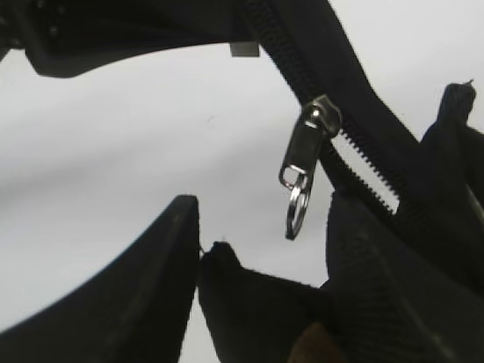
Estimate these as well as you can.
[INFO] the silver zipper at [320, 121] relative to gripper: 1.5cm to the right; 3.1cm up; 0.4cm forward
